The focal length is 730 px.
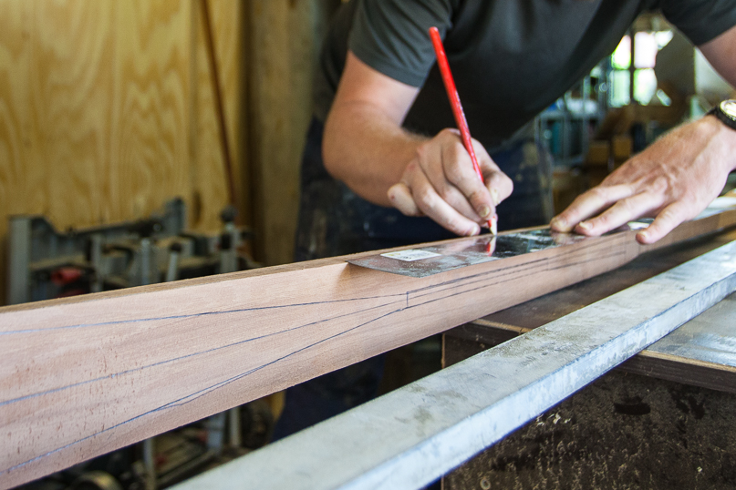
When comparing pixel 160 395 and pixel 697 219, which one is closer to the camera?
pixel 160 395

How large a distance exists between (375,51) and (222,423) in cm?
155

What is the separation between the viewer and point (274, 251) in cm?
365

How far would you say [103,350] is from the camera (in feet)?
1.74

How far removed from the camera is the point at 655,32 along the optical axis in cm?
1030

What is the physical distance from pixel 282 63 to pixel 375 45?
235 cm

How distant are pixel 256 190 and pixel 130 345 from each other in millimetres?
3022

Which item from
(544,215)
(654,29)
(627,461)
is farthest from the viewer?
(654,29)

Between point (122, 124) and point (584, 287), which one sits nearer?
point (584, 287)

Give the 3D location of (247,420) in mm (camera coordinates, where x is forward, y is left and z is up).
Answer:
(2769, 456, -647)

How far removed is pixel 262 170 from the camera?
3.51 metres

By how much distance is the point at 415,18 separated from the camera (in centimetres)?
135

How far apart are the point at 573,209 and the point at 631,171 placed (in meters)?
0.16

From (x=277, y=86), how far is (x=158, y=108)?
74 centimetres

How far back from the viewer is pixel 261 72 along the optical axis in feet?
11.3

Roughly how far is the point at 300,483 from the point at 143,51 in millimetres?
2810

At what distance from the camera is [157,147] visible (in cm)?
303

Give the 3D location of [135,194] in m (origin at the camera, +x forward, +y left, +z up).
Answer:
(2.95, 0.97, 0.21)

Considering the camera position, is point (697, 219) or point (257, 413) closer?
point (697, 219)

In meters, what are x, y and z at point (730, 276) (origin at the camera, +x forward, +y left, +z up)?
(1.05, -0.48, -0.04)

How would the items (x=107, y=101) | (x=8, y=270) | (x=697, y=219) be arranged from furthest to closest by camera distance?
(x=107, y=101) > (x=8, y=270) > (x=697, y=219)

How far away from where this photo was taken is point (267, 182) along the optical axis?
140 inches

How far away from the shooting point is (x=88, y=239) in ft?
8.29
